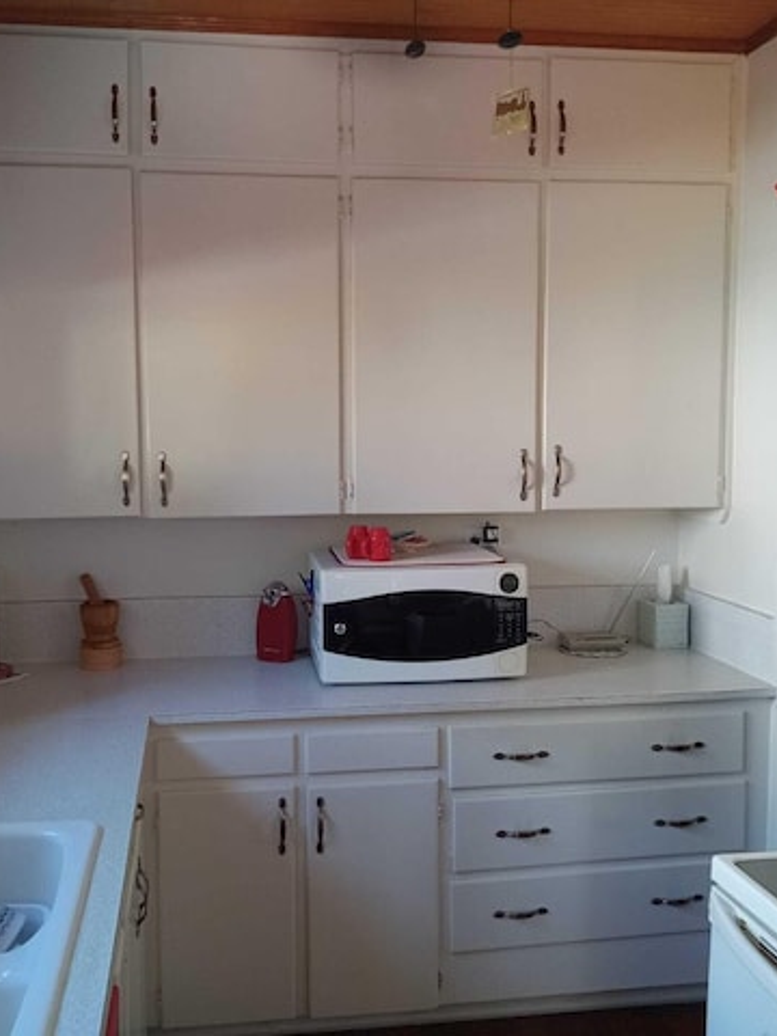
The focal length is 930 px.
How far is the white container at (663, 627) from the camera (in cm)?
273.8
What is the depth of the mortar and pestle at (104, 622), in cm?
258.2
